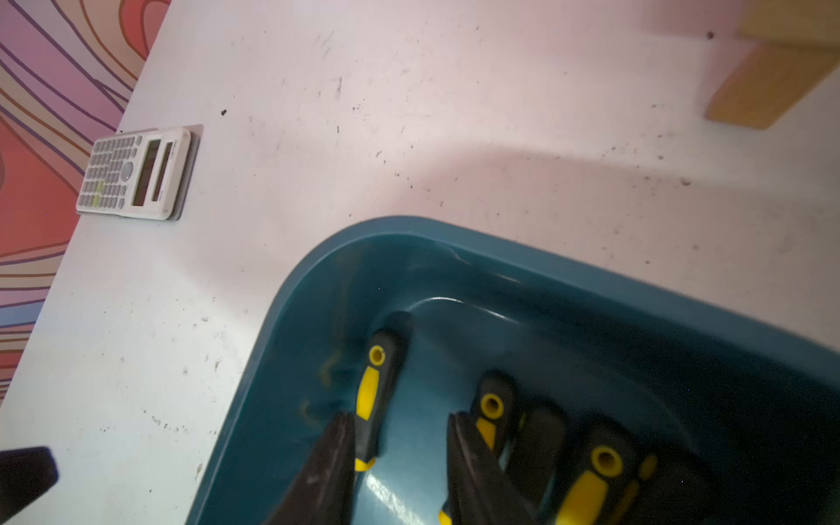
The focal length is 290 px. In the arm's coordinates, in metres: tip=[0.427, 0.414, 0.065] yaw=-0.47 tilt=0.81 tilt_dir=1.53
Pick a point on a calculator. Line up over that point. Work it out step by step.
Calculator: pixel (135, 165)
Spot straight below the gripper: (451, 402)
Error right in the picture ≈ -0.303 m
Error up in the picture ≈ 0.178 m
Picture right, in the arm's axes = (cos(yaw), sin(yaw)) = (cos(-0.47), sin(-0.47)) = (0.892, -0.453)
Picture up, in the arm's axes = (-sin(yaw), cos(yaw)) = (0.453, 0.892)
Move = error right × picture right + error up × picture up = -0.303 × (0.892, -0.453) + 0.178 × (0.453, 0.892) = (-0.190, 0.296) m
New position = tip + move = (0.427, 0.414) + (-0.190, 0.296) = (0.237, 0.710) m
Distance to move = √((-0.190)² + 0.296²) = 0.352 m
Lined up before the move (within 0.02 m)? 0.352 ≥ 0.02, so no
